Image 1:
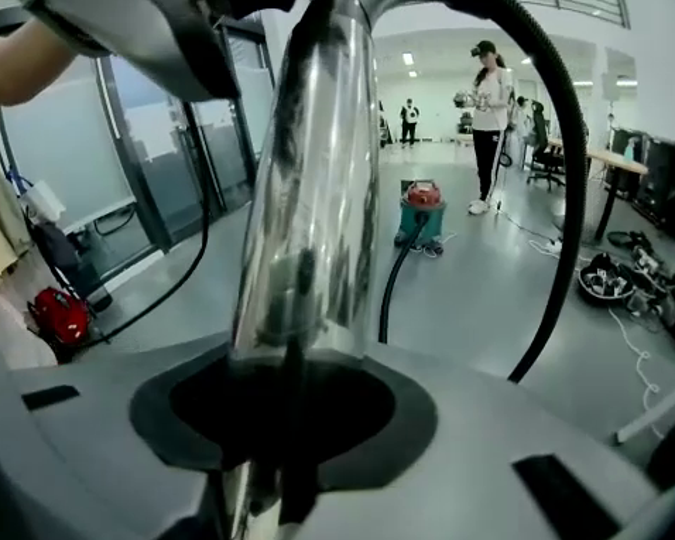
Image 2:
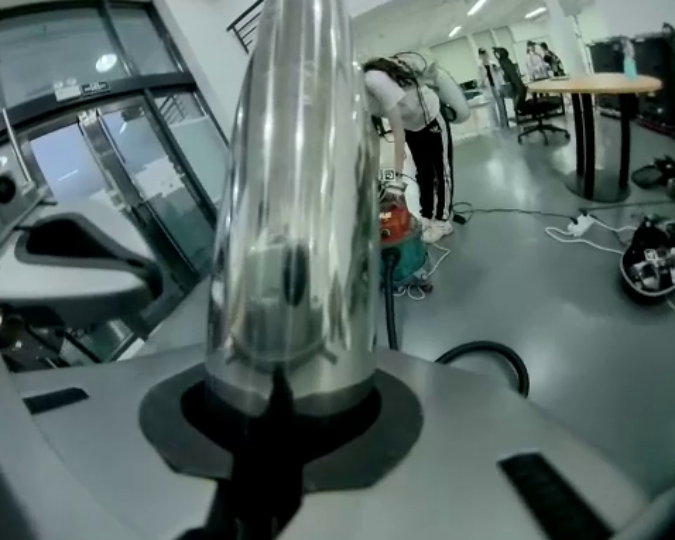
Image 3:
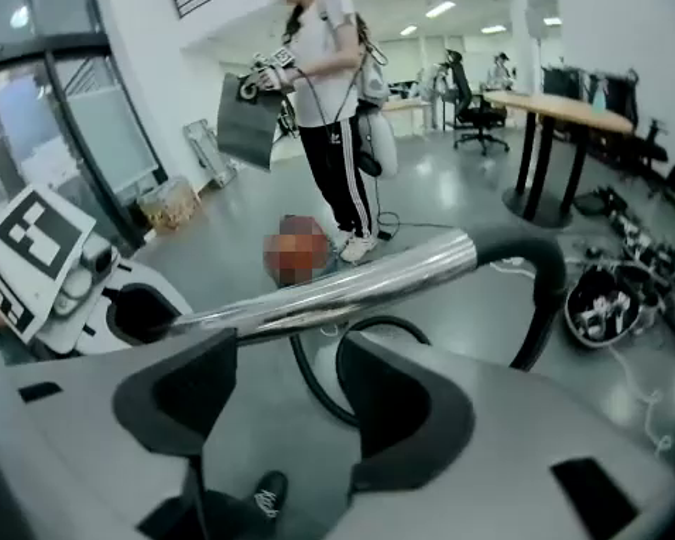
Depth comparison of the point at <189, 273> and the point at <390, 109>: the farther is the point at <390, 109>.
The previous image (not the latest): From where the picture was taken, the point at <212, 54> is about 1.90 m away.
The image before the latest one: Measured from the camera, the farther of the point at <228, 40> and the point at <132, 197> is the point at <228, 40>.
